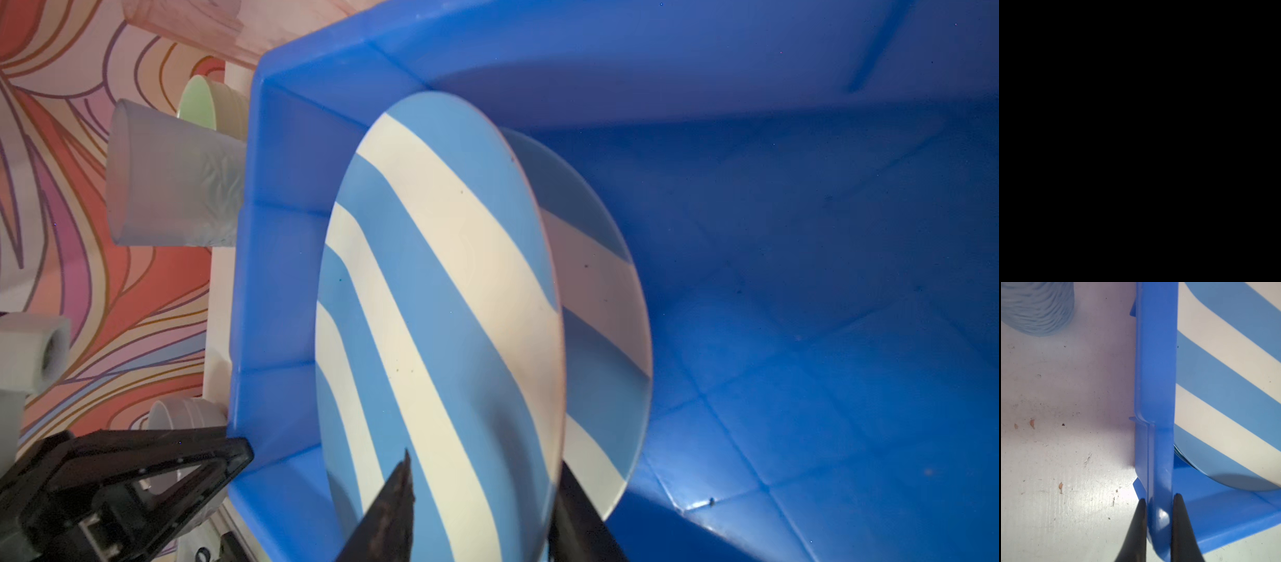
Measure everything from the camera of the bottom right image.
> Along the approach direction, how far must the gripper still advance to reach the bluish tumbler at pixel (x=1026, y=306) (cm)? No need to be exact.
About 5 cm.
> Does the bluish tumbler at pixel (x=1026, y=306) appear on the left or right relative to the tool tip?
Left.
